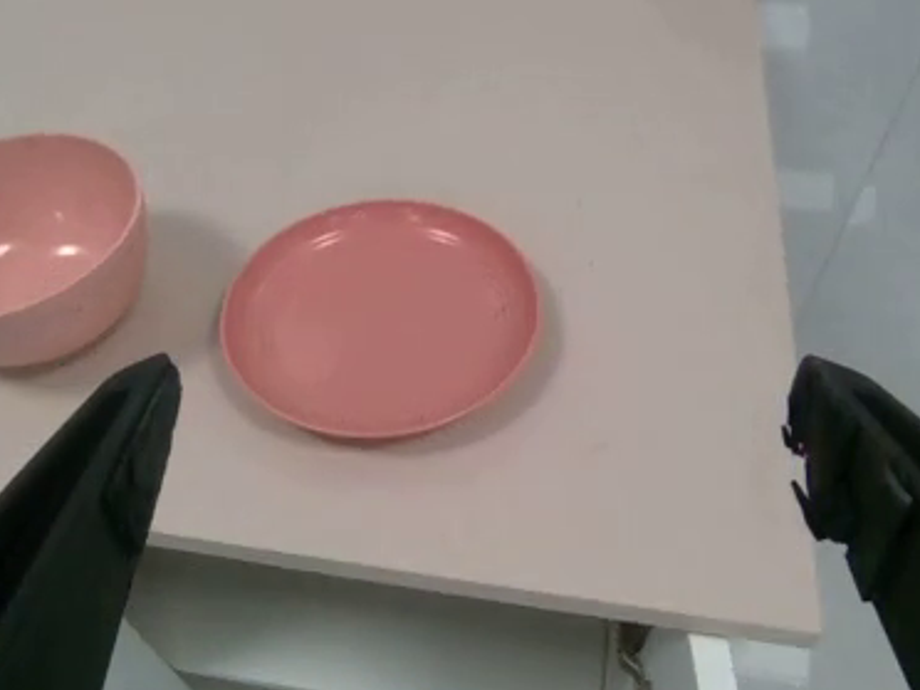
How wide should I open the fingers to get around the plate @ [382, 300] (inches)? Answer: 6.6
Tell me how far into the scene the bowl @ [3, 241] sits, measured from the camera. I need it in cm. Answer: 46.4
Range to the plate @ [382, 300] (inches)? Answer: 17.8
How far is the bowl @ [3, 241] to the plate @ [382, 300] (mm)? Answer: 223
